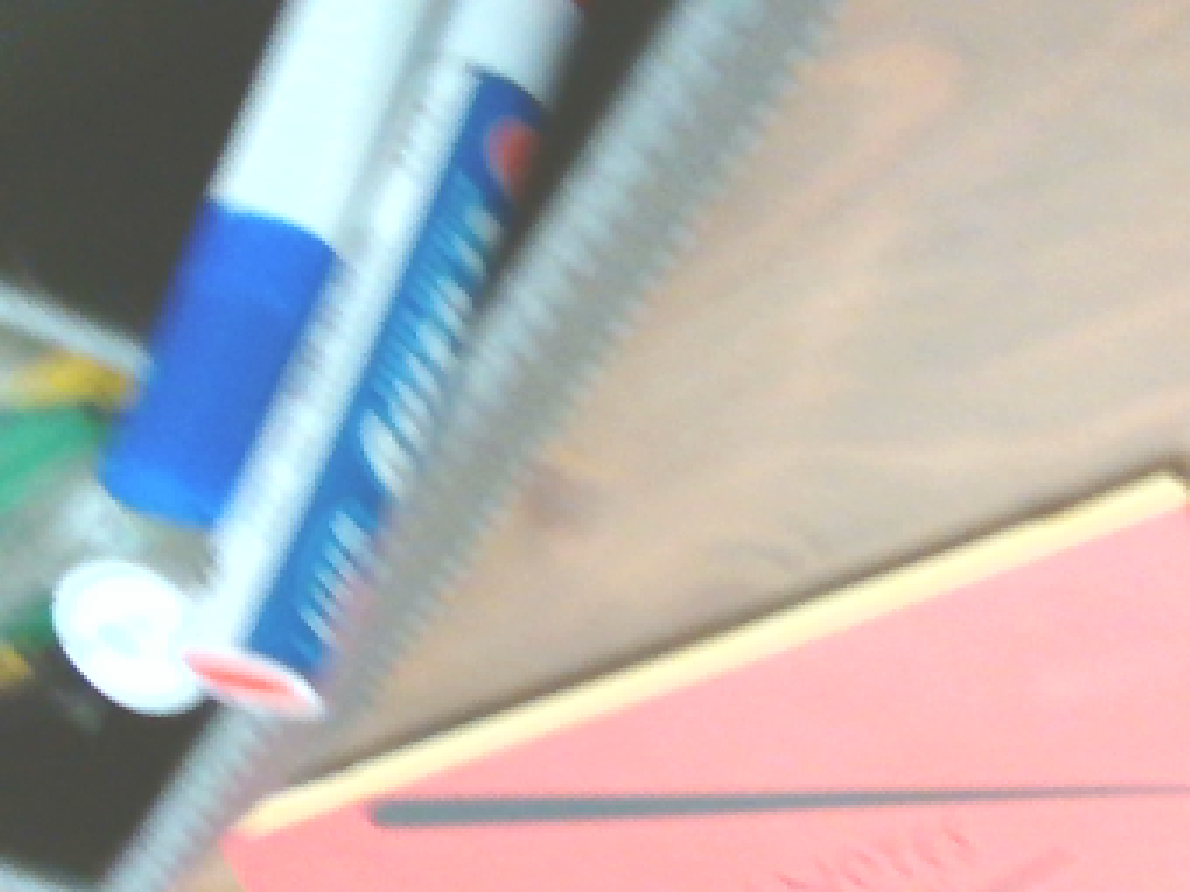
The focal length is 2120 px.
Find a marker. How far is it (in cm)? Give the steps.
Pixel: (362, 397)
Opposite edges: (353, 252), (477, 302)
Size in the image = sqrt((477 - 353)^2 + (302 - 252)^2) = 134 px
True size ≈ 1.4 cm
Depth = focal length * true size / size in the image = 2120 * 1.4 / 134 = 22.1 cm
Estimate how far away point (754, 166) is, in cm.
29.5
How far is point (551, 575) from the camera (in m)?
0.331
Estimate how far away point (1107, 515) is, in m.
0.300
